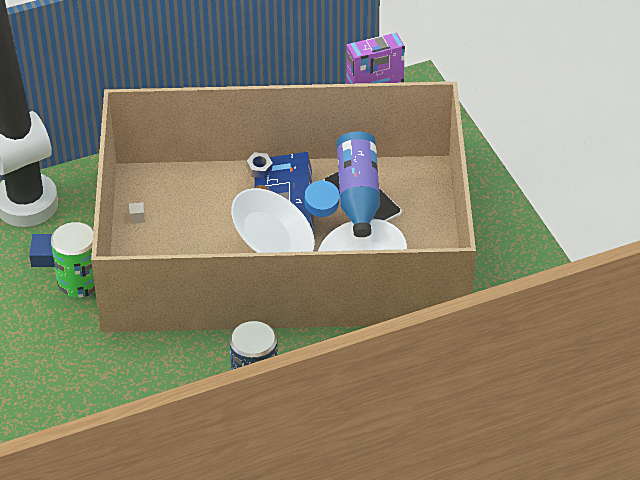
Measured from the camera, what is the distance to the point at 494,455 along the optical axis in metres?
2.809

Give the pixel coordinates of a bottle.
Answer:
(358,180)

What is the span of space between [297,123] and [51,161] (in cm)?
63.1

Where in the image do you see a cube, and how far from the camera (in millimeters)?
(136, 213), 3329 millimeters

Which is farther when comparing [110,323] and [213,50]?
[213,50]

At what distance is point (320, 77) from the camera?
12.889ft

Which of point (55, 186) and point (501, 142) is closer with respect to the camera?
point (55, 186)

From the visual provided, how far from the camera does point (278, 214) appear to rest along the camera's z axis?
326.4 cm

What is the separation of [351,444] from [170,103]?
0.914 m

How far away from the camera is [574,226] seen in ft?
14.477

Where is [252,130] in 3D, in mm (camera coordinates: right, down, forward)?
(-117, -190, 3401)

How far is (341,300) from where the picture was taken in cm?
313.7

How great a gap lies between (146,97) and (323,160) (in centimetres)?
33.7

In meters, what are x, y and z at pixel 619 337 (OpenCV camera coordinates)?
(0.417, 0.136, 2.731)

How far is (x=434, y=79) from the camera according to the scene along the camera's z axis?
360.2 centimetres

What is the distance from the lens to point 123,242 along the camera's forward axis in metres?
3.314

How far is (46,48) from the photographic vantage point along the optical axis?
3.603 m

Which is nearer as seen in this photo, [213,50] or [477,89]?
[213,50]

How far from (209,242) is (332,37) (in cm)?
71.7
